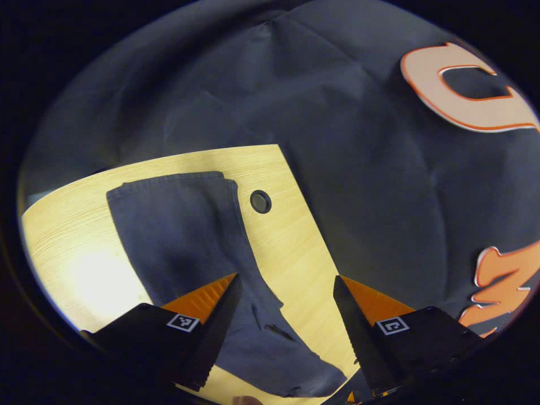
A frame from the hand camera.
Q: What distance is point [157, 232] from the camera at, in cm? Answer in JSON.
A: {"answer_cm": 25.4}
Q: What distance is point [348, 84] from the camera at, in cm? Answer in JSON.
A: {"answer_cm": 32.8}
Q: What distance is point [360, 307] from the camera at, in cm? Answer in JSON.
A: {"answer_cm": 8.2}
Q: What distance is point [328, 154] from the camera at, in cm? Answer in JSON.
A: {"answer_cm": 45.2}
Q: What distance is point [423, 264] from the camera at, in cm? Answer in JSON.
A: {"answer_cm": 27.9}
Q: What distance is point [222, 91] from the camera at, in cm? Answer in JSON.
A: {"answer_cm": 48.1}
